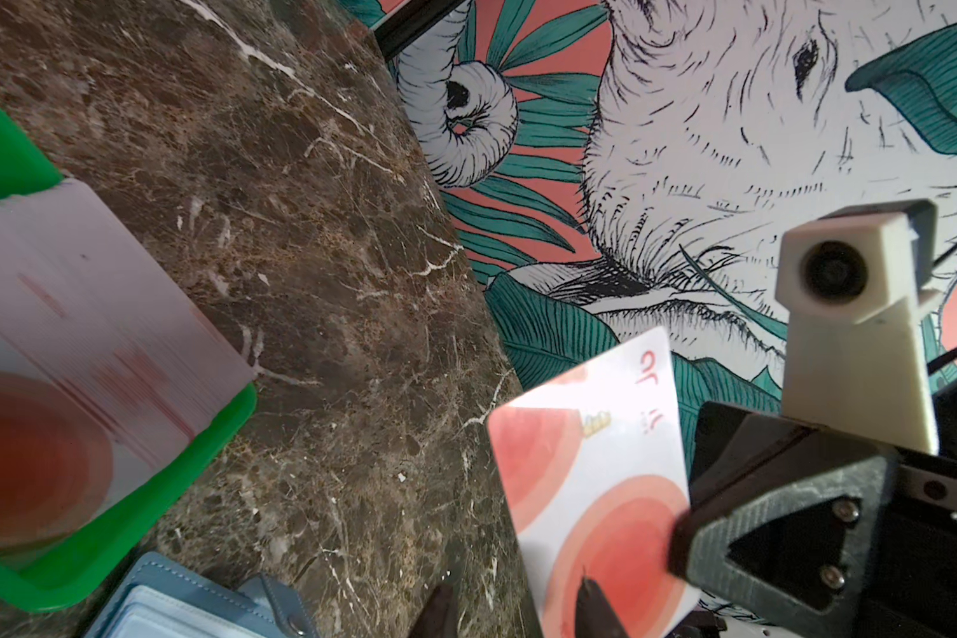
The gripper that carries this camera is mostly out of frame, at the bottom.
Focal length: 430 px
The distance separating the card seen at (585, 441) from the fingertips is 3.8 cm.
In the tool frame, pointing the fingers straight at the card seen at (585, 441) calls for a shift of 1.5 cm to the right and 3.3 cm up.
